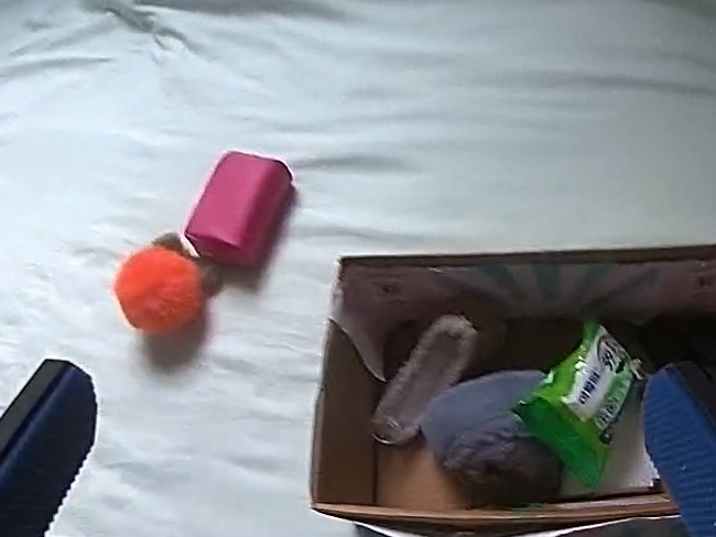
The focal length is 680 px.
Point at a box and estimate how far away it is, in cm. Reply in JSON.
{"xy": [389, 489], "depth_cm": 44.8}
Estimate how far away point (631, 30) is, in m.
0.64
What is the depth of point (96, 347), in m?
0.58
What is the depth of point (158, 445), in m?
0.51
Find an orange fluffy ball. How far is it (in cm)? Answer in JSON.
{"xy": [155, 285], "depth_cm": 54.1}
